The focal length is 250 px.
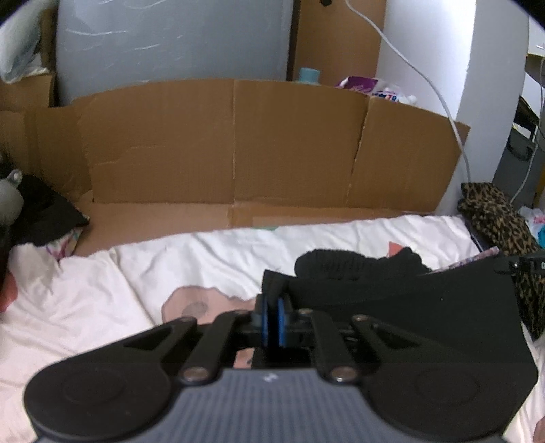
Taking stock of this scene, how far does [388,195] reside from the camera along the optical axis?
1.539 ft

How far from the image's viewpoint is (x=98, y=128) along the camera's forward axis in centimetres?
34.8

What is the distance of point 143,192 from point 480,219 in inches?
26.69

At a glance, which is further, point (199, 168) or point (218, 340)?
point (199, 168)

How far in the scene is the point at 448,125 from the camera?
0.352 m

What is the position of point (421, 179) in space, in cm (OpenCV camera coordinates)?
(30.8, -12.3, 44.1)

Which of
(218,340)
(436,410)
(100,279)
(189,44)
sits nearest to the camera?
(436,410)

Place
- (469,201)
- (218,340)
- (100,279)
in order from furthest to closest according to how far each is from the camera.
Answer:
1. (469,201)
2. (100,279)
3. (218,340)

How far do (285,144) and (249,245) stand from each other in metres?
0.183

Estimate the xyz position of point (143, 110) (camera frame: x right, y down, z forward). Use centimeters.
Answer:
(-21.7, -21.9, 34.6)

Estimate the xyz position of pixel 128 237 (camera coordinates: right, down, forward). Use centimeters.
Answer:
(-24.0, -0.4, 37.6)

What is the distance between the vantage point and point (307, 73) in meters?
0.409

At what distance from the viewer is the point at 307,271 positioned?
267mm

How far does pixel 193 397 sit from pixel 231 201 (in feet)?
1.422

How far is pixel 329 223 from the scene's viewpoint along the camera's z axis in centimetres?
41.5

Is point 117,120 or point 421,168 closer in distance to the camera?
point 117,120

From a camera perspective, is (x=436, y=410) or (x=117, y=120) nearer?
(x=436, y=410)

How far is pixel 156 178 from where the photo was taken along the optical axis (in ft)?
1.393

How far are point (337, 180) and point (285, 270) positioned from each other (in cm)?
22.0

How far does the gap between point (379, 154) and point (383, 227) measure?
0.436ft

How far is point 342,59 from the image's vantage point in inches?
21.93

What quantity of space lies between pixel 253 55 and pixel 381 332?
0.439 meters

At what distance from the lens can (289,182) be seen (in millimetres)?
445
